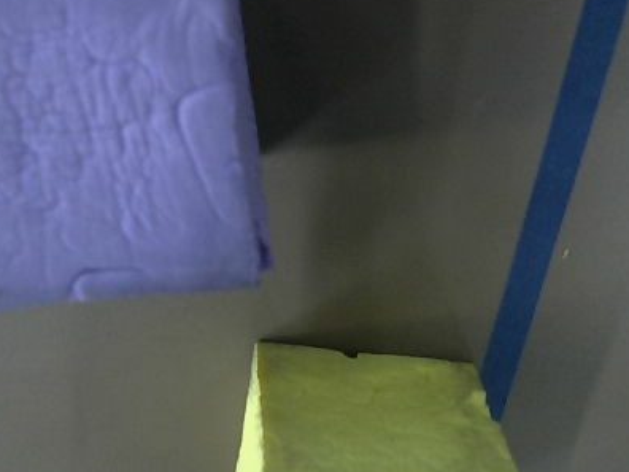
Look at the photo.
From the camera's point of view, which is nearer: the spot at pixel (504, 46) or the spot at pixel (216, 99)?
spot at pixel (216, 99)
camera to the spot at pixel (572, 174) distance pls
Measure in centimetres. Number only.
18.7
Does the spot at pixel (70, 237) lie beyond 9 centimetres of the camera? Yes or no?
yes
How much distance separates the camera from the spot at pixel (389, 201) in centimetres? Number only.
18.8
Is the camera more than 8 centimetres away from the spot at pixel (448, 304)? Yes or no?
yes
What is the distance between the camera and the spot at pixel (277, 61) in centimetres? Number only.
17.0
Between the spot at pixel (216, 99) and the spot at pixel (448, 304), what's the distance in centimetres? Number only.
11.0
